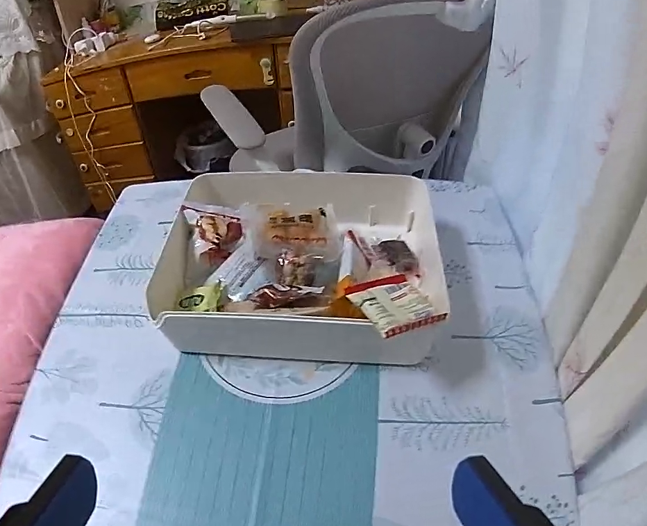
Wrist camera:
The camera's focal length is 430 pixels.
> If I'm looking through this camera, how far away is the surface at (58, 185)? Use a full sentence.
In camera coordinates, the surface at (58, 185) has a depth of 4.8 feet.
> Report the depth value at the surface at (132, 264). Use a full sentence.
Relative to the camera, the surface at (132, 264) sits at a depth of 1.9 feet.
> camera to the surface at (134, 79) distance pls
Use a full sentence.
The camera's distance to the surface at (134, 79) comes out to 4.0 feet.
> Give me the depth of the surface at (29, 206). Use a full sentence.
In camera coordinates, the surface at (29, 206) has a depth of 4.7 feet.
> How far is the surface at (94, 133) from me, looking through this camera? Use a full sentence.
The camera's distance to the surface at (94, 133) comes out to 4.4 feet.
